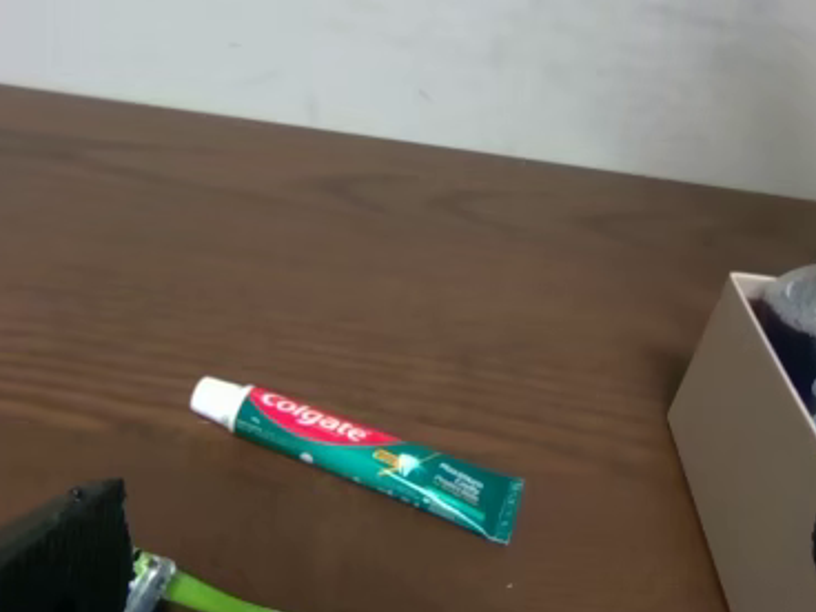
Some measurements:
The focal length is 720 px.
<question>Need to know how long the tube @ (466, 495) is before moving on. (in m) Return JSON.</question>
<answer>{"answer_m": 0.146}</answer>
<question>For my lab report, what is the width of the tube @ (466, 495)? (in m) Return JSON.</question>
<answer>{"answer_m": 0.022}</answer>
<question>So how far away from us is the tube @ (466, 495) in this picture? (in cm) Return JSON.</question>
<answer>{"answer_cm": 29.7}</answer>
